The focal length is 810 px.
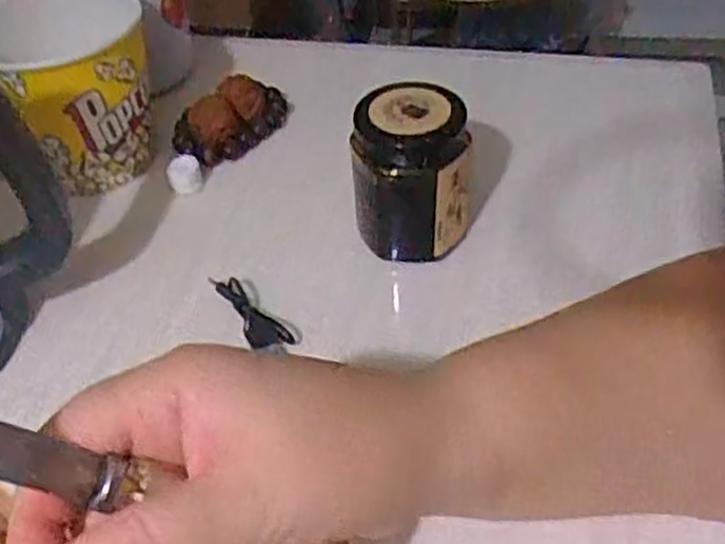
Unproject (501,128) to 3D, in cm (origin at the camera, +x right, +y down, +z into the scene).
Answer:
(9.5, -9.9, 55.9)

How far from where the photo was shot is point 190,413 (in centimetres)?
23.5

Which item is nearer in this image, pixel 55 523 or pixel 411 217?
pixel 55 523

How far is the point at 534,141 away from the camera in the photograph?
532 millimetres

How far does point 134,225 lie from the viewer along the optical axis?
0.540 metres

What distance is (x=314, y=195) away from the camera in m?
0.541

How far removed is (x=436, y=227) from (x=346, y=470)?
0.237 metres

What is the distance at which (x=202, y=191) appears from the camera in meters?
0.527

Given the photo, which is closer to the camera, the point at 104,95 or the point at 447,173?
the point at 447,173

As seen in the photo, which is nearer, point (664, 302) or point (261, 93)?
point (664, 302)

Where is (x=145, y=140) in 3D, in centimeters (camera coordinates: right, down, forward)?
(-14.6, -8.8, 53.9)

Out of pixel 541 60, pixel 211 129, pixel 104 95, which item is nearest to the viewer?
pixel 104 95

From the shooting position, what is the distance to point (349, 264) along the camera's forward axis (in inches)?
18.98

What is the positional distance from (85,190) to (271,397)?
34.2cm

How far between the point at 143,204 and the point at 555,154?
0.908 ft

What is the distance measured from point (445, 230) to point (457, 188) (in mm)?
27

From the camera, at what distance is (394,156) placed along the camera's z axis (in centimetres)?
42.1

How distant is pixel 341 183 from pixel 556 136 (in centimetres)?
14.5

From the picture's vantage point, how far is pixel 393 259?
0.469m

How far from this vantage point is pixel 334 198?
0.536 meters

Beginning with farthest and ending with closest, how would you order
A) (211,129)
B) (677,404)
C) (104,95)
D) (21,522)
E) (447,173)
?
(211,129) → (104,95) → (447,173) → (677,404) → (21,522)

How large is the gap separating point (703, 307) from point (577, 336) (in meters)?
0.054

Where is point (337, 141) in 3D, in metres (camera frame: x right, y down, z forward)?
(-0.018, -0.092, 0.570)
